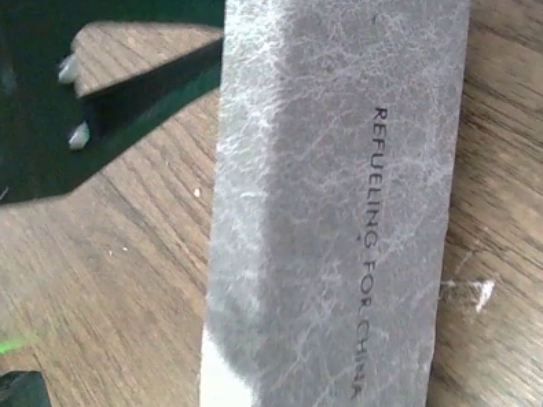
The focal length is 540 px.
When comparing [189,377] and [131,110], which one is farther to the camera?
[189,377]

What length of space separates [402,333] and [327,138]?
2.31 inches

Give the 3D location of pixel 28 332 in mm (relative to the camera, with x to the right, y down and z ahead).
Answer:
(-153, 81, 340)

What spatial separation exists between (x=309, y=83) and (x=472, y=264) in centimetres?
8.7

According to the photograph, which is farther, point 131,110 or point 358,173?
point 131,110

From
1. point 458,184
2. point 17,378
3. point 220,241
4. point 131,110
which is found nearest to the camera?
point 17,378

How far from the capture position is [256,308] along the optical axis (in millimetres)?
104

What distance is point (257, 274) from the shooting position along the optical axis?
0.340ft

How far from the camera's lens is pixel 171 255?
0.816 feet

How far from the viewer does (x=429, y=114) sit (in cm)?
13.3

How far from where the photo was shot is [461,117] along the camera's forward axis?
0.161 meters

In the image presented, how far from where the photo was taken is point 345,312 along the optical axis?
12.0cm

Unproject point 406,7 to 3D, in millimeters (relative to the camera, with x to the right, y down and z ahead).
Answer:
(31, -44, 121)

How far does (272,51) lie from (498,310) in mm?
105

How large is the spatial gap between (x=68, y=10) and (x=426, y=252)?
3.99 inches

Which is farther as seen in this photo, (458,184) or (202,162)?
(202,162)

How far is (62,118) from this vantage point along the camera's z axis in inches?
4.90

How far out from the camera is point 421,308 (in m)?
0.143

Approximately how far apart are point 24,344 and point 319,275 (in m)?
0.296

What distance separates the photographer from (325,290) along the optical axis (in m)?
0.115

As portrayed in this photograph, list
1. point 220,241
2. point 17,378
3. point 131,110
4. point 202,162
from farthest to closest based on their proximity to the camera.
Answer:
point 202,162 > point 131,110 > point 220,241 > point 17,378

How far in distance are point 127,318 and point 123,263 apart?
0.028 m

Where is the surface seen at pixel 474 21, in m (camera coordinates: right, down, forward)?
(0.061, -0.054, 0.158)
